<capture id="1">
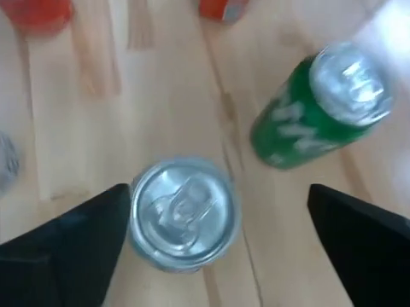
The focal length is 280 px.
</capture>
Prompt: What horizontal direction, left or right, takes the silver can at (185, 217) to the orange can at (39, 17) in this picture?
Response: left

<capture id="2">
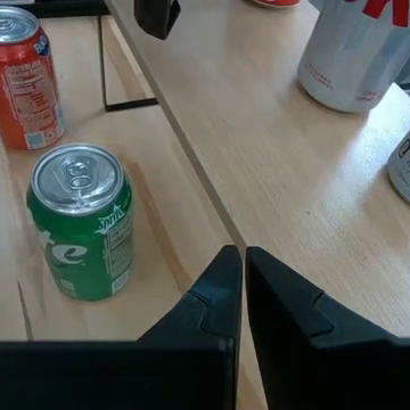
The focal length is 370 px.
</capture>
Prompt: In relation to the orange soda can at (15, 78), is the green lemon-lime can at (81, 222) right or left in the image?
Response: right

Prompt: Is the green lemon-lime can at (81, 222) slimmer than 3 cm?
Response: no

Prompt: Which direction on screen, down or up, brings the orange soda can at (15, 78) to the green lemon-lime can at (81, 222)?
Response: down

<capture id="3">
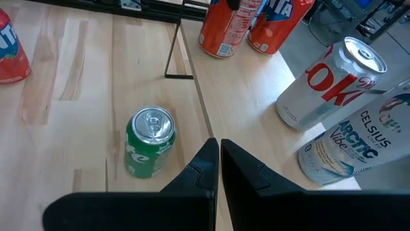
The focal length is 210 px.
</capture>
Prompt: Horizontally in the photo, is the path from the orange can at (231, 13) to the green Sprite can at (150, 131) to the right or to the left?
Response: left

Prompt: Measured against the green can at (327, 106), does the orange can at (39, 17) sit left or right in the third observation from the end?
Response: left

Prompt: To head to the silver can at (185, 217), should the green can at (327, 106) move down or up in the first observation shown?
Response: down

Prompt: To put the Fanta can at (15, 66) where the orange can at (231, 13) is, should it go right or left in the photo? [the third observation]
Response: right

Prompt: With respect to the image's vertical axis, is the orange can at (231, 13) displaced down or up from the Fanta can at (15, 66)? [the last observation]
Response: up

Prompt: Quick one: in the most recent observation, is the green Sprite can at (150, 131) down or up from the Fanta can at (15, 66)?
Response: down

